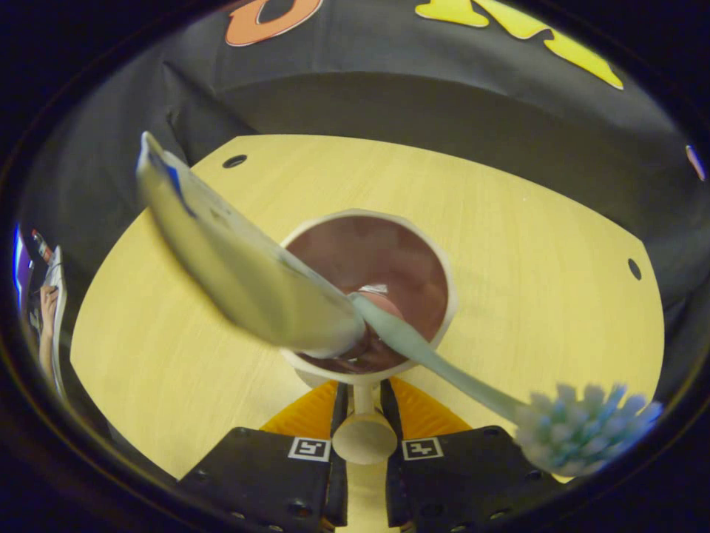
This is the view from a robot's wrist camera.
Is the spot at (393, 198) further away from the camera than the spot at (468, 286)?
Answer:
Yes
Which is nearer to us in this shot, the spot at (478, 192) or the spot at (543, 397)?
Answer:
spot at (543, 397)
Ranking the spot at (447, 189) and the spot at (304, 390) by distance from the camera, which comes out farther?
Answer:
spot at (447, 189)
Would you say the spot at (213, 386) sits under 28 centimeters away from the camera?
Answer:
Yes
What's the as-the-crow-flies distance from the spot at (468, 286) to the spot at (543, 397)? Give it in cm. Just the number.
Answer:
16.8
